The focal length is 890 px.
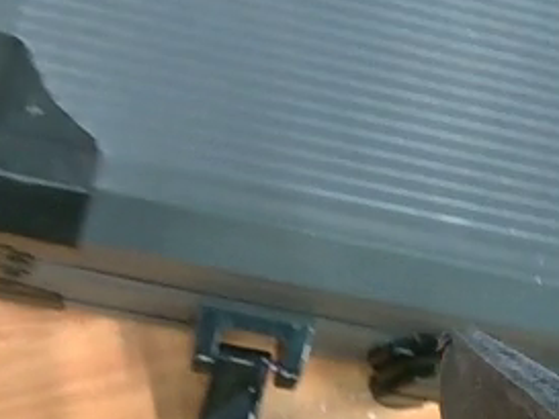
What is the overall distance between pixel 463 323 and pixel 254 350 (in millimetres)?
63

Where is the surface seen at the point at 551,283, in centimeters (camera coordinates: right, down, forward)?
(7.2, 2.0, 24.2)

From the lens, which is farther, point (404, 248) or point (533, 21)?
point (533, 21)

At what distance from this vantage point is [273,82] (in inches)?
9.49

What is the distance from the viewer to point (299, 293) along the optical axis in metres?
0.240

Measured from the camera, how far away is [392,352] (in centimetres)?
27.8

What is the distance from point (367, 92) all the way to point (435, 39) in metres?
0.029

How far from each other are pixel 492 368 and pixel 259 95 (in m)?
0.128

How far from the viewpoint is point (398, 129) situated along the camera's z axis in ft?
0.808

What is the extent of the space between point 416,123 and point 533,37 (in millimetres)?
50

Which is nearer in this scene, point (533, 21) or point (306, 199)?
point (306, 199)

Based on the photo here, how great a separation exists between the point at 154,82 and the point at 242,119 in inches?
0.99

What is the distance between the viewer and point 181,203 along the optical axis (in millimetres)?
222

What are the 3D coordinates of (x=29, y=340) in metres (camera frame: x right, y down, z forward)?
(-0.086, 0.045, 0.297)

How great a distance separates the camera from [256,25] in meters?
0.246

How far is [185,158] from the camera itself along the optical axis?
227 mm

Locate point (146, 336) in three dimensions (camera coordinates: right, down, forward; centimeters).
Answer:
(-4.7, 4.5, 30.8)

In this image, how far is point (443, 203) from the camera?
242 millimetres

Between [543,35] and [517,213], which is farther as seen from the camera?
[543,35]

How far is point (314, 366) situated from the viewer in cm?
32.0

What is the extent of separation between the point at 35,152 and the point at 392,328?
0.115m
